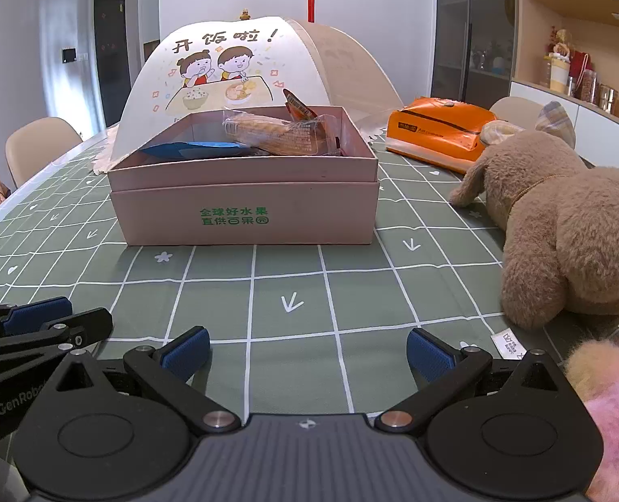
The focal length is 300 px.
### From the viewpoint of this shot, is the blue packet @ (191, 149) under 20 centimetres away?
nope

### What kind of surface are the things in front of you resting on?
They are on a table with a dark green covering marked with white grid lines.

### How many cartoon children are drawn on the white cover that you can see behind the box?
Two children

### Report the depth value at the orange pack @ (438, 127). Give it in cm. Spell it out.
thirty-five centimetres

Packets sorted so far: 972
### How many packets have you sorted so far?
972 packets

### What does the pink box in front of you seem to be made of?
Cardboard

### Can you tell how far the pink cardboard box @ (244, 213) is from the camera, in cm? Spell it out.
twenty-one centimetres

